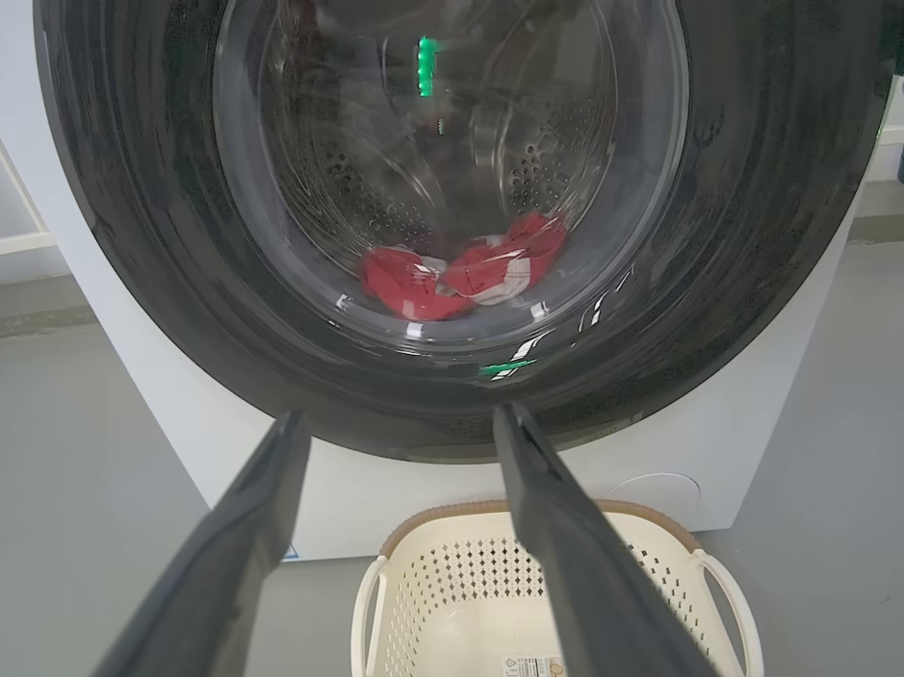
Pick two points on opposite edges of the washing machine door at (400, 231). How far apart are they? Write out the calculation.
True size ~ 44.6 cm
Endpoints: (90, 231), (836, 231)
Apparent size = 836 - 90 = 746 px
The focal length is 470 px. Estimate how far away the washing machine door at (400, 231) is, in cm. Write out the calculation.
Depth = focal length * true size / apparent size = 470 * 44.6 / 746 = 28.1 cm
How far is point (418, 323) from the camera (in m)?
0.384
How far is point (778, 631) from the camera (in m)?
0.427
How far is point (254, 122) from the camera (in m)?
0.315
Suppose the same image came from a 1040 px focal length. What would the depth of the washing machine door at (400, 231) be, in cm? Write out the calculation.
Depth = focal length * true size / apparent size = 1040 * 44.6 / 746 = 62.2 cm
